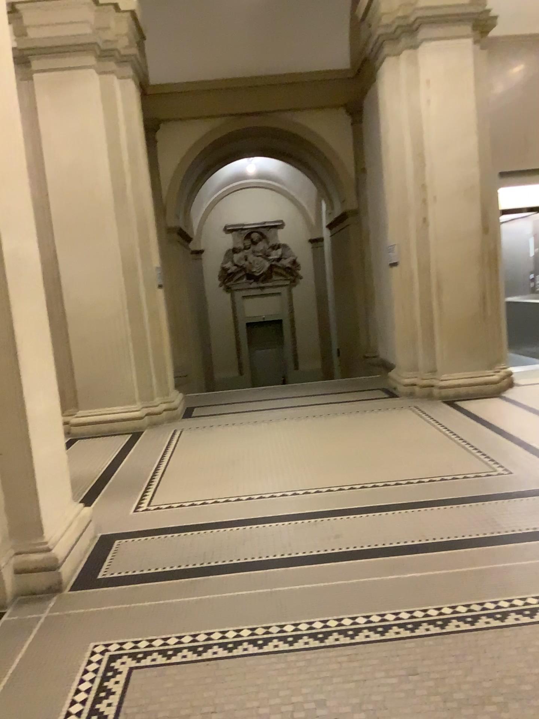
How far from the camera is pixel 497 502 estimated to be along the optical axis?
368 centimetres

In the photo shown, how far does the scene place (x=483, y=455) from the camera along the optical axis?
4520mm

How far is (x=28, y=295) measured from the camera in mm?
3225

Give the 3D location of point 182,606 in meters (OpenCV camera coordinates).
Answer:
(-0.40, 1.20, 2.80)

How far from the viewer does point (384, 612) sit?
259cm

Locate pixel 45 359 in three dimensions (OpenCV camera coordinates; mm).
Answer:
(-1204, 43, 3211)

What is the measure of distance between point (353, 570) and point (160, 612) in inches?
38.0

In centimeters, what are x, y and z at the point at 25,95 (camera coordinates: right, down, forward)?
(-136, -143, 333)

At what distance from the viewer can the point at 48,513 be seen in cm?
323

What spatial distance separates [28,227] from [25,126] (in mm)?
565

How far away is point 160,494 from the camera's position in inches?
173

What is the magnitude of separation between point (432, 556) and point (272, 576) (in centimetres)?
83

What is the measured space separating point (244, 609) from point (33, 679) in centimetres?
91

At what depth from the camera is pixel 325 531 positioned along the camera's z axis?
3.51 meters

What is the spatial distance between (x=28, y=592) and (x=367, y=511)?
6.54 ft

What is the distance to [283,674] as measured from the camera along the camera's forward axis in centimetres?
225

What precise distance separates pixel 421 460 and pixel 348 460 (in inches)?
22.7

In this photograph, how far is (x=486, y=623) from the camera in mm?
2445
